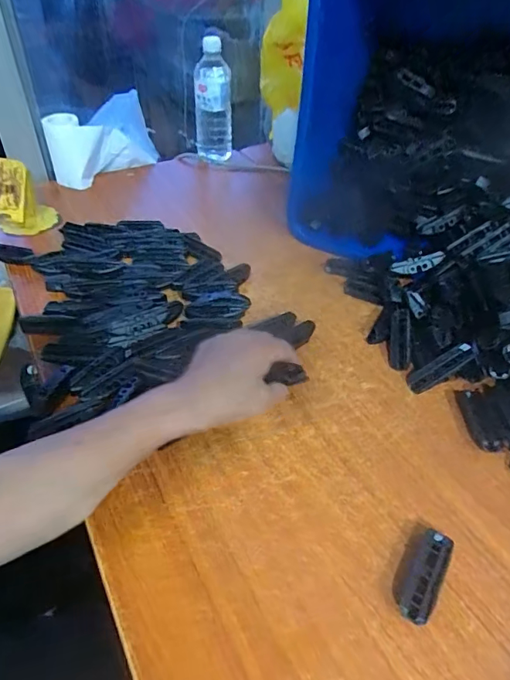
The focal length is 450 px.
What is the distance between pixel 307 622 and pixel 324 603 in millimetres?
18

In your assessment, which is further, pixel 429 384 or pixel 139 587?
pixel 429 384

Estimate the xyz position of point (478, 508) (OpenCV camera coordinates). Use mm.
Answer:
(192, 144, 393)

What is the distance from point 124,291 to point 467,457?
16.85 inches

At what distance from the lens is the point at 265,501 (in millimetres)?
388

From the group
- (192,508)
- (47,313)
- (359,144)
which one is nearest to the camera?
(192,508)

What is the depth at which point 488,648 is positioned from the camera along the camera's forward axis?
0.32 m

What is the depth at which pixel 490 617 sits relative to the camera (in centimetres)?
33.1

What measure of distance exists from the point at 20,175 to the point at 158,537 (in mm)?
552

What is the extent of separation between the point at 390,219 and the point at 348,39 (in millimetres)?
238

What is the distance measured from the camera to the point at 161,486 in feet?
1.29

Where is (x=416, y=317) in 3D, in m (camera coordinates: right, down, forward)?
(0.193, -0.028, 0.545)

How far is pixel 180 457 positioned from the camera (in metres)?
0.42

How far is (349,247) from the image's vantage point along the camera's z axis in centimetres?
67.0

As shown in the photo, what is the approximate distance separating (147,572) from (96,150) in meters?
0.76

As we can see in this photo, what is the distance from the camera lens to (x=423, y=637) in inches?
12.54

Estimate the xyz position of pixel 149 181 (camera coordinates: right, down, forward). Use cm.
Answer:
(-20.9, -31.4, 89.0)

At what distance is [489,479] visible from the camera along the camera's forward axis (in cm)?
41.4

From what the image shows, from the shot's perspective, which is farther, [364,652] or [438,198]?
[438,198]

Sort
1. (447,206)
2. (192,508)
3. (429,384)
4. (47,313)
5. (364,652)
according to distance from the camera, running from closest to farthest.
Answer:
(364,652) < (192,508) < (429,384) < (47,313) < (447,206)

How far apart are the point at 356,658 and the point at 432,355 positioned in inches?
11.69

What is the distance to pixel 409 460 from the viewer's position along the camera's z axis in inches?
16.85
